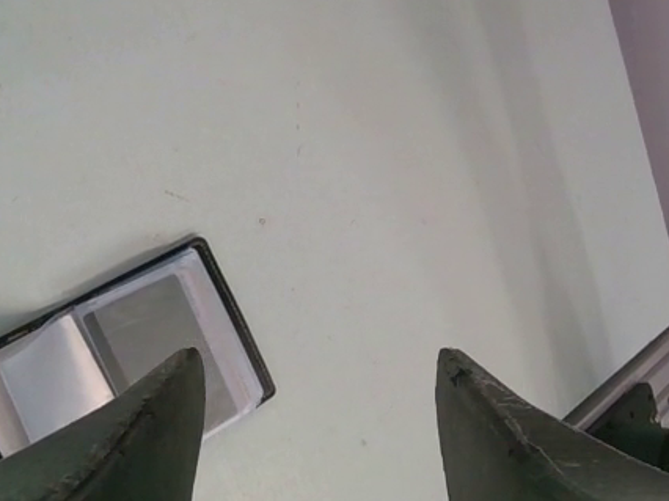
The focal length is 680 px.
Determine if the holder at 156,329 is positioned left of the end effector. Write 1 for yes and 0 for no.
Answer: 1
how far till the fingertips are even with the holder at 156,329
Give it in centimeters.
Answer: ~12.4 cm
